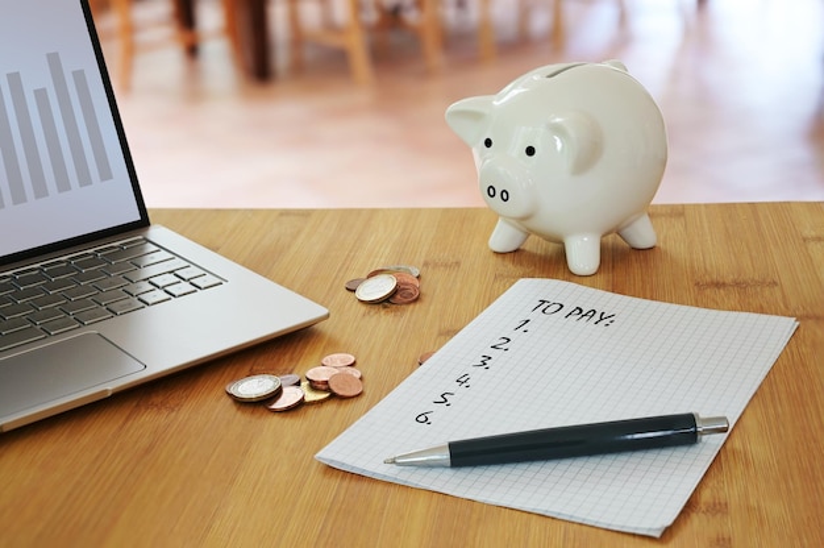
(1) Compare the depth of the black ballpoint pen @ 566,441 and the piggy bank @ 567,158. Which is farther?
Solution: The piggy bank
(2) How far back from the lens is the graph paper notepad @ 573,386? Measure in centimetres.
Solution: Approximately 70.8 centimetres
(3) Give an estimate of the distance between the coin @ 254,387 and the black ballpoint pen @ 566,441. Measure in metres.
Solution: Approximately 0.144 metres
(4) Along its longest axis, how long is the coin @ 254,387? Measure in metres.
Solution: Approximately 0.024 metres
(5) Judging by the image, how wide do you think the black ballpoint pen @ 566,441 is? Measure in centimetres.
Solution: Approximately 1.1 centimetres
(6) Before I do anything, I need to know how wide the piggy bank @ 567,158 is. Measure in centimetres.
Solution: Approximately 10.5 centimetres
